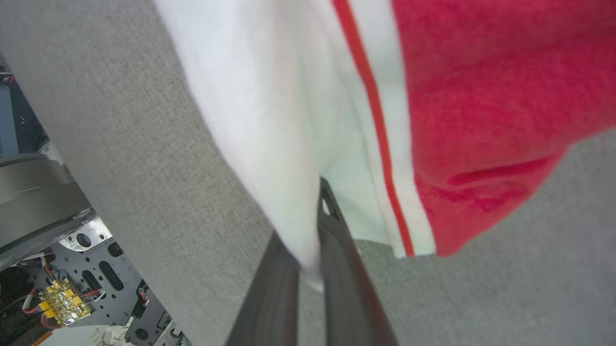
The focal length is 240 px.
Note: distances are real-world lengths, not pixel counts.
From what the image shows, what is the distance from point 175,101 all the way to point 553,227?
0.602 feet

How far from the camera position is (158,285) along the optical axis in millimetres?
134

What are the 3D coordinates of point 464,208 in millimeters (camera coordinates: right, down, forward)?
(69, 16, 101)

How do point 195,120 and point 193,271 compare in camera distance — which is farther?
point 193,271

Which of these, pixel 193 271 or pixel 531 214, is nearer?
pixel 531 214

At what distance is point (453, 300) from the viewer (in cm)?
11.7

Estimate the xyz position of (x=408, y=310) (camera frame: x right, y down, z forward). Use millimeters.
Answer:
(53, 73, 120)

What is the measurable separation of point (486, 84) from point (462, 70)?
11 millimetres

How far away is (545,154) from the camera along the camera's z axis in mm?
92

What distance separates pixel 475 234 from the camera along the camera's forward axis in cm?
10.6

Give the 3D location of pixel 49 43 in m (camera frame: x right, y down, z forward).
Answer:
(-0.123, -0.061, 0.104)

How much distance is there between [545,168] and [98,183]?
210 mm

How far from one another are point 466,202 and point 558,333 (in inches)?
4.22

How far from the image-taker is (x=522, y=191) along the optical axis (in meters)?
0.10

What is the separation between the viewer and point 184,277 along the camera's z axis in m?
0.13

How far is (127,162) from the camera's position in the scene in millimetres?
115

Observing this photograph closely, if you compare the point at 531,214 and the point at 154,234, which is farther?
the point at 154,234

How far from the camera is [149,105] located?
106mm

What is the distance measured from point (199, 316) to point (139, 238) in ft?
0.19

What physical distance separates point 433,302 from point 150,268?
15.4 centimetres

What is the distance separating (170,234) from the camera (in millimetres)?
124
